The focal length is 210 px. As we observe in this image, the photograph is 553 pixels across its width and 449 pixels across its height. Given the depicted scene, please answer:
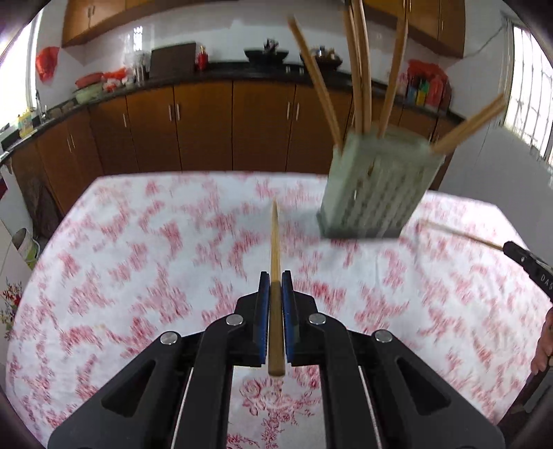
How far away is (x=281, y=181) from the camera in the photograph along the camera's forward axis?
14.01 inches

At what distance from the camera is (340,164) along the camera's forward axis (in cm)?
21.3

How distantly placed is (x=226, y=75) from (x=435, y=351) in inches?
55.06

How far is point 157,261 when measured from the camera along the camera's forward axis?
21.6 centimetres

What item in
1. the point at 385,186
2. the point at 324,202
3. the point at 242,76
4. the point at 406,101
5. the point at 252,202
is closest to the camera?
the point at 385,186

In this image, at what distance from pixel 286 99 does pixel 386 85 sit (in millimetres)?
1148

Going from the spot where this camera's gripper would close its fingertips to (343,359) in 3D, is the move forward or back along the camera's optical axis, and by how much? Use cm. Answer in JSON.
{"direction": "back", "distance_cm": 7.6}

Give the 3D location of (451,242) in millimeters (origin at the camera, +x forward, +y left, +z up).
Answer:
(288, -317, -34)

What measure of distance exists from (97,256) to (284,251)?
0.806 ft

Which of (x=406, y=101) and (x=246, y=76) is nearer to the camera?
(x=246, y=76)

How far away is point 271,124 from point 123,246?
1.22 m

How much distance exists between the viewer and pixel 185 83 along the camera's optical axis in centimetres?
99.1

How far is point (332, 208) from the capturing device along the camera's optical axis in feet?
0.80

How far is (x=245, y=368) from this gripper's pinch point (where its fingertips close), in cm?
9.1

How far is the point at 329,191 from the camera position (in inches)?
9.93

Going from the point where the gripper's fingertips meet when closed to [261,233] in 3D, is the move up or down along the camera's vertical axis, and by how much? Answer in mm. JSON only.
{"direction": "up", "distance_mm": 24}

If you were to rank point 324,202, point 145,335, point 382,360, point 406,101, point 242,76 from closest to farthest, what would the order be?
point 382,360 → point 145,335 → point 324,202 → point 242,76 → point 406,101

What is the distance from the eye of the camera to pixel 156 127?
3.787 feet

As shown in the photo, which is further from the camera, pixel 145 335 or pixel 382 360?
pixel 145 335

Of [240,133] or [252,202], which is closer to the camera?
[252,202]

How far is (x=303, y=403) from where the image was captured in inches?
4.98

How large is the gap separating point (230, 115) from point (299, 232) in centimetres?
117.7

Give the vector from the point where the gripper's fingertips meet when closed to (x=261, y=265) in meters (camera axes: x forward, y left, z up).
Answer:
(0.100, 0.016, -0.010)

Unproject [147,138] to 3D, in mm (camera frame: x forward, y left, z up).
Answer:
(1196, 889, 594)

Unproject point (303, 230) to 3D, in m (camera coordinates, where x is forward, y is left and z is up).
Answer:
(0.277, -0.036, -0.008)

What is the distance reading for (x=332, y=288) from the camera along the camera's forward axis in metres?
0.21

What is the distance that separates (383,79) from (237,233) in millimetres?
2059
